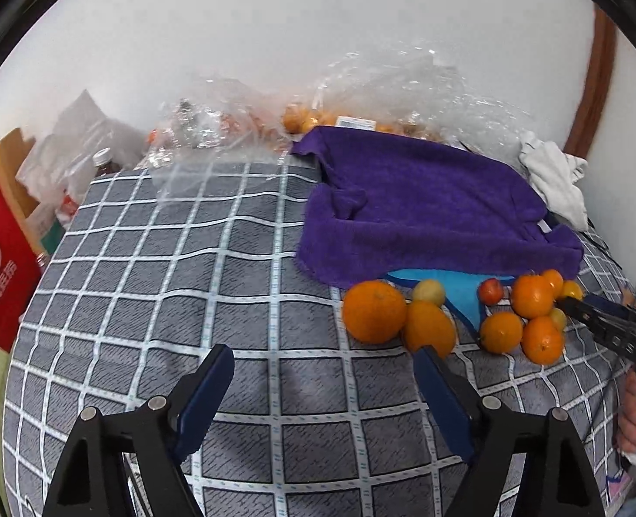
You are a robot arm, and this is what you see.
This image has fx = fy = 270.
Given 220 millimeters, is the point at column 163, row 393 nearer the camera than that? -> yes
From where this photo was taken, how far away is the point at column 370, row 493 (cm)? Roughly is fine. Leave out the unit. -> 9
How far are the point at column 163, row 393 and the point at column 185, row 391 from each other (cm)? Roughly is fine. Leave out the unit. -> 7
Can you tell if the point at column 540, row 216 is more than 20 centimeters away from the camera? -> yes
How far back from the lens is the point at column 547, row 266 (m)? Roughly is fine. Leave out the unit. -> 0.21
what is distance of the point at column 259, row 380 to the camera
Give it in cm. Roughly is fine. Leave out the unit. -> 14
